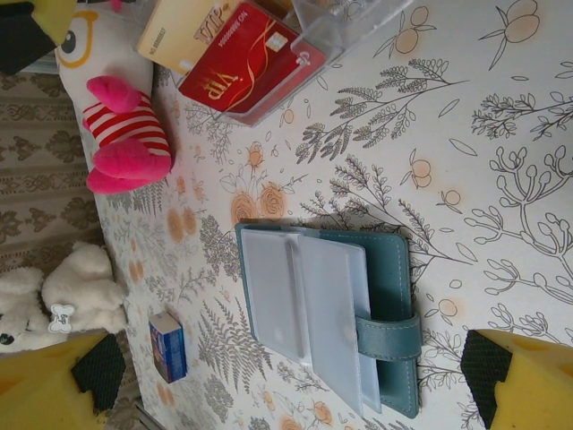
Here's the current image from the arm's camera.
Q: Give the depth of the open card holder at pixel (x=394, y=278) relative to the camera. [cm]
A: 18.2 cm.
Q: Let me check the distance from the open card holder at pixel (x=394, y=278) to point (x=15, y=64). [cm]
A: 22.9 cm.
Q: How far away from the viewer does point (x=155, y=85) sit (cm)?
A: 37.8 cm.
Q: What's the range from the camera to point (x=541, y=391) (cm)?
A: 6.7 cm.
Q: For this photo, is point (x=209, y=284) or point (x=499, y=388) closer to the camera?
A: Point (x=499, y=388).
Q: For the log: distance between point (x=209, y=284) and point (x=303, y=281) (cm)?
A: 16.3 cm.
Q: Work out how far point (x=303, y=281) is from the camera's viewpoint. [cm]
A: 23.1 cm.
